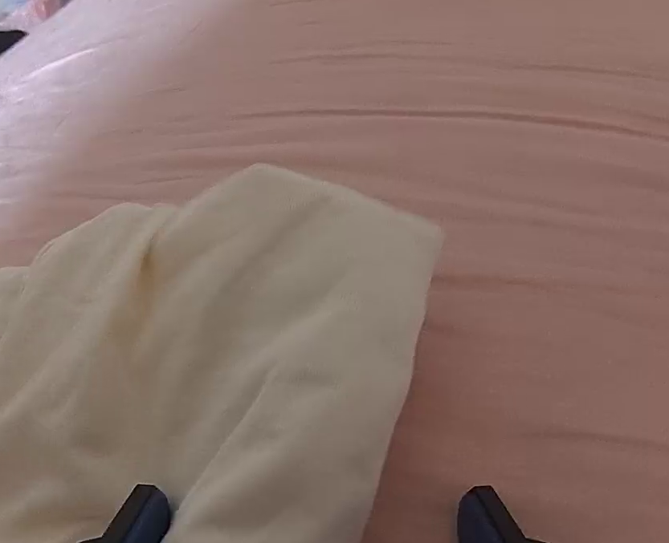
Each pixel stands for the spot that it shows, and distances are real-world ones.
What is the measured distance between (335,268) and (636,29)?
0.290 m

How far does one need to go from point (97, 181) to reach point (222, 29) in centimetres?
20.8

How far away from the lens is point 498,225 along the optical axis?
17.0 centimetres

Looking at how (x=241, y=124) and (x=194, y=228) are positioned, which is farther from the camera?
(x=241, y=124)

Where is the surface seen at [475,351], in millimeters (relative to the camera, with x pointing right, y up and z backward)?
(41, -23, -139)

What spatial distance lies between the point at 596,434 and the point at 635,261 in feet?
0.214

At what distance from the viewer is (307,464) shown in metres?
0.093

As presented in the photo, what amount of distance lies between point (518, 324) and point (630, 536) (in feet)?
0.230

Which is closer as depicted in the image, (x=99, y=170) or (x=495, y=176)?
(x=495, y=176)

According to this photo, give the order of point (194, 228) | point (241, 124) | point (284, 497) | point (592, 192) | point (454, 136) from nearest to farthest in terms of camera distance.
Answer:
1. point (284, 497)
2. point (194, 228)
3. point (592, 192)
4. point (454, 136)
5. point (241, 124)

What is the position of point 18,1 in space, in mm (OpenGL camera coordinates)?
(-1373, 1307, -1660)

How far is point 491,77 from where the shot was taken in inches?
9.36

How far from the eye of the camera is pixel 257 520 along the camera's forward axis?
8.8 cm

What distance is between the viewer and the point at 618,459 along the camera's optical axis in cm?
10.7

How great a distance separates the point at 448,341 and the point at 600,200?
3.35 inches

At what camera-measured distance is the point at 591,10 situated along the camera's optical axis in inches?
11.04

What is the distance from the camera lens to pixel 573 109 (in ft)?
0.679

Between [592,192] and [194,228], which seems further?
[592,192]

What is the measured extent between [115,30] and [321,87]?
17.55 inches

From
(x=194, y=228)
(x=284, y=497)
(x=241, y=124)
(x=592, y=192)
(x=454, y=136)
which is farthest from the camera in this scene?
(x=241, y=124)

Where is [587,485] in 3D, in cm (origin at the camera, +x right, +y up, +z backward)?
(6.5, -5.1, -10.5)

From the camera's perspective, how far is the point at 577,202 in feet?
0.552

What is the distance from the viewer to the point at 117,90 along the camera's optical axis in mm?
373
